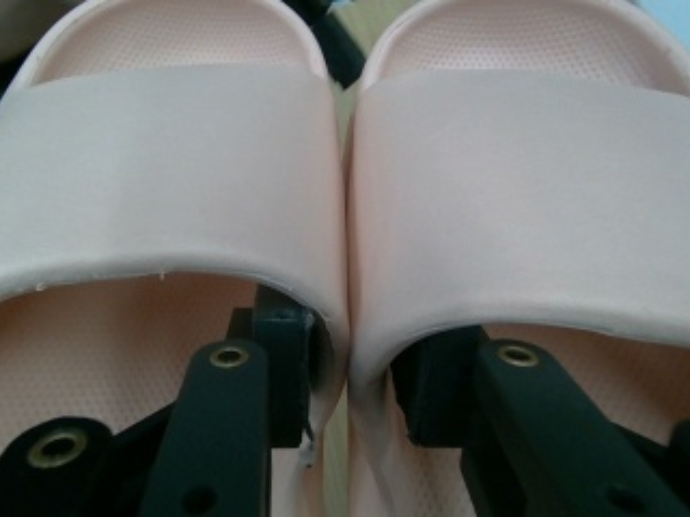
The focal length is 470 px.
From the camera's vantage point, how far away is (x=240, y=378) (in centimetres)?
6.5

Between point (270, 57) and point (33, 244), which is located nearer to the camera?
point (33, 244)

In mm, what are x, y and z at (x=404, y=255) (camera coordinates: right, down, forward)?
(12, -1, 95)

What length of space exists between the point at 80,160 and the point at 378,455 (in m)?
0.09

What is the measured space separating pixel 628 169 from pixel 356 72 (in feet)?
0.67

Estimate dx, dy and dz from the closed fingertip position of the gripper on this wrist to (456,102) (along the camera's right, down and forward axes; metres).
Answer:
(0.030, -0.048, 0.014)

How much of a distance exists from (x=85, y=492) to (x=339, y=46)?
0.895ft

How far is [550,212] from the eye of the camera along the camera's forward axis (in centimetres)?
9.3

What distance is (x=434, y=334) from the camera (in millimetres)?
82

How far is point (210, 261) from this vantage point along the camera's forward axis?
0.08 metres

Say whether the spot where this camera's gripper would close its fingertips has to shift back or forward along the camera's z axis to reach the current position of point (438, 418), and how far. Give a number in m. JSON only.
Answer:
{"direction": "back", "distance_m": 0.030}

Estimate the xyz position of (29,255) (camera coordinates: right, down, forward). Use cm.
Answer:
(-5.5, -0.1, 7.7)

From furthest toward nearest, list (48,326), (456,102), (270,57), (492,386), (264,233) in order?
(270,57)
(48,326)
(456,102)
(264,233)
(492,386)

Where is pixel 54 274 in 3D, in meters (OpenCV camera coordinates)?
(-0.049, 0.003, 0.076)

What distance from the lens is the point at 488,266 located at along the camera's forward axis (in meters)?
0.09

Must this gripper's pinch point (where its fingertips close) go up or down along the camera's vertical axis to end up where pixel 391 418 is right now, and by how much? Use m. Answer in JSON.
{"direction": "down", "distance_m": 0.027}

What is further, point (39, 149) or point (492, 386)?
point (39, 149)

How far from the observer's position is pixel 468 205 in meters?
0.10

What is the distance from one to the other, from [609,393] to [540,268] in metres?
0.06

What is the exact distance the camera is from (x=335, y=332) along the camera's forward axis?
91mm

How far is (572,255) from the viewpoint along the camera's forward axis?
8.6 cm

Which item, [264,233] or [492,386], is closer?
[492,386]

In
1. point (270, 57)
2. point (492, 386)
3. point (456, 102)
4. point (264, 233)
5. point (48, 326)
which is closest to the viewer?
point (492, 386)

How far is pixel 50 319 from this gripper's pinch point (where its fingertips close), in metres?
0.10

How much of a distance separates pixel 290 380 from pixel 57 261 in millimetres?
45

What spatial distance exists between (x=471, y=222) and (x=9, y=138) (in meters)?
0.10

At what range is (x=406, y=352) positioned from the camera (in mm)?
88
